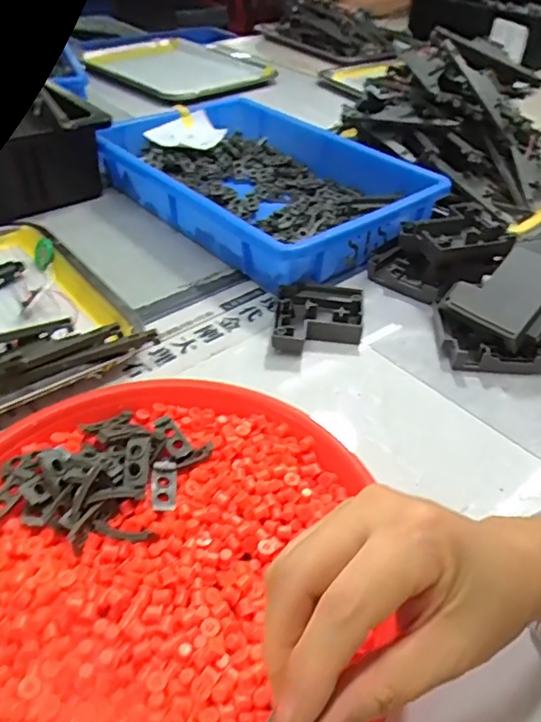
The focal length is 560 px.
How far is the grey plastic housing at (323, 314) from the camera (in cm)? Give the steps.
Opposite edges: (274, 320), (362, 320)
True span ≈ 7.6 cm
Span in the image = 362 - 274 = 88 px
Depth = focal length · true span / span in the image = 560 · 7.6 / 88 = 48.4 cm
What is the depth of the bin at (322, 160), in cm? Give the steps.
Opposite edges: (100, 130), (385, 242)
True span ≈ 35.0 cm
Span in the image = √((385 - 100)² + (242 - 130)²) = 306 px
Depth = focal length · true span / span in the image = 560 · 35.0 / 306 = 64.1 cm
